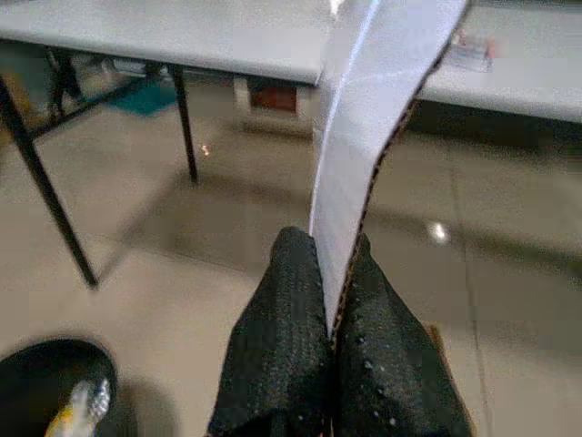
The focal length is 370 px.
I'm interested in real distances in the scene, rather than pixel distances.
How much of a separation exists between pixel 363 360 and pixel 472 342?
1033 mm

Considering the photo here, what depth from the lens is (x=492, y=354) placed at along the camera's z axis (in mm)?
906

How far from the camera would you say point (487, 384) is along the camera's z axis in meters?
0.853

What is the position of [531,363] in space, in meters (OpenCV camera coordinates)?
(0.598, 0.365, 0.892)

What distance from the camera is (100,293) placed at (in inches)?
39.80

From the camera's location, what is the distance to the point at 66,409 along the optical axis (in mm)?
699

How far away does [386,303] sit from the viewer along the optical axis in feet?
0.215

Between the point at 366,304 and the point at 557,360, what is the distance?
3.653 feet

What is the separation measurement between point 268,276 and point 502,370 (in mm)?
1026

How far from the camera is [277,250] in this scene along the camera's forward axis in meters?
0.082

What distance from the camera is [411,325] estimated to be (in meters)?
0.064

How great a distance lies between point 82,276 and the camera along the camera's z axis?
98.9cm

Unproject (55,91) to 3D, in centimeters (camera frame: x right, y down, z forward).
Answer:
(-52.0, -27.4, 82.3)

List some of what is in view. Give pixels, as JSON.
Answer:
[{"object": "white cardboard sheet", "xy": [378, 108]}]
